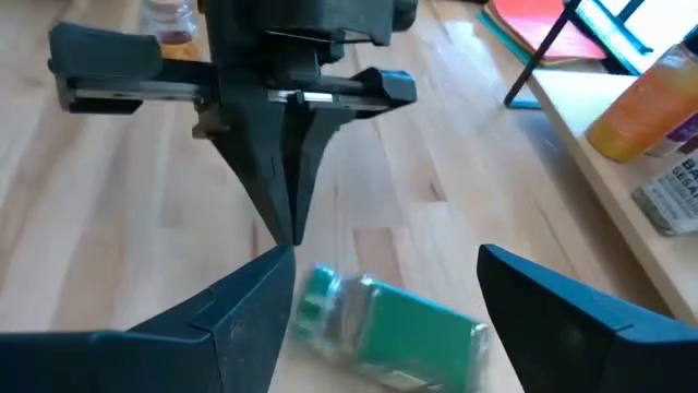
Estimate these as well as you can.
[request] Going by the image alone, is the green-lidded jar at x=384, y=332 on the right or the left of the orange jar at x=658, y=103?
[reply] Left.
[request] Benchmarked against the orange jar at x=658, y=103, is the green-lidded jar at x=384, y=332 farther or closer from the viewer's standpoint?
[reply] Closer.
[request] With respect to the picture, does the green-lidded jar at x=384, y=332 head down or up to reach the orange jar at x=658, y=103?
[reply] Up.
